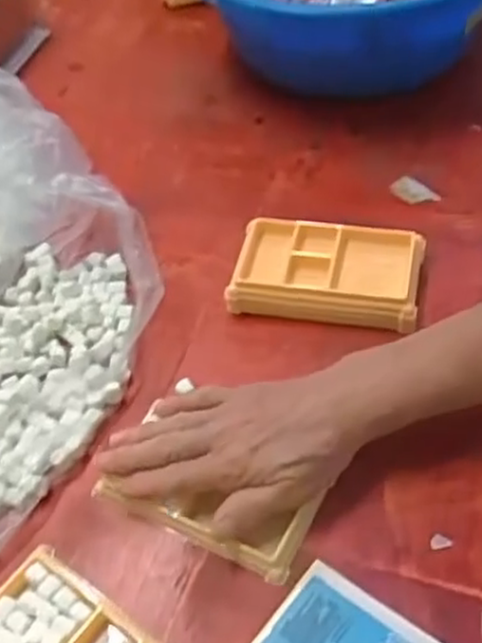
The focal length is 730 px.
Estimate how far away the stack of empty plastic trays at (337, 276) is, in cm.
54.9
